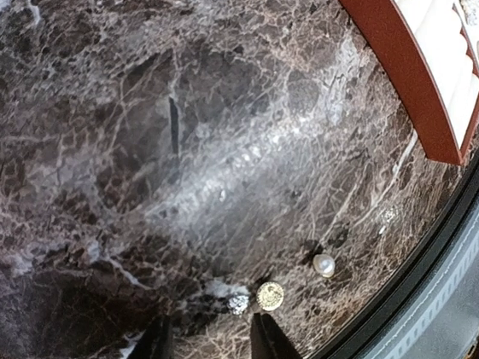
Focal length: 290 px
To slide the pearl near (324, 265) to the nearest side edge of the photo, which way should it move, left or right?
right
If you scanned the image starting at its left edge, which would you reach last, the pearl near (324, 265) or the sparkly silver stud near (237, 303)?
the pearl
